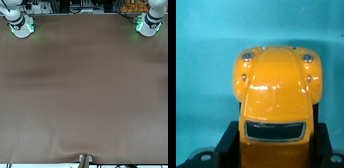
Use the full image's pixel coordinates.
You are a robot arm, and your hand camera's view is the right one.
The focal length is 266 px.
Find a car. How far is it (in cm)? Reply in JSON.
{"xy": [277, 91], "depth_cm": 13.5}
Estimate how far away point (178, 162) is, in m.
0.22
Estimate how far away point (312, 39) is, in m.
0.19
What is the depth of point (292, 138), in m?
0.13
